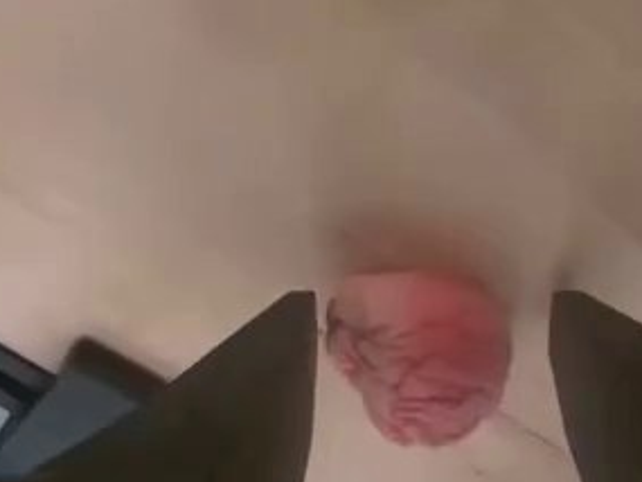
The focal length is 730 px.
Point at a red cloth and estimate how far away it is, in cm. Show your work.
Location: (417, 341)
Edges: (332, 358), (510, 358)
Size in the image = 510 - 332 = 178 px
Physical size ≈ 2.6 cm
Distance from the camera = focal length * physical size / size in the image = 730 * 2.6 / 178 = 10.7 cm
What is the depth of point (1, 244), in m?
0.122
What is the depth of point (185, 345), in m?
0.130
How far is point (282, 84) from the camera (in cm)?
9.4
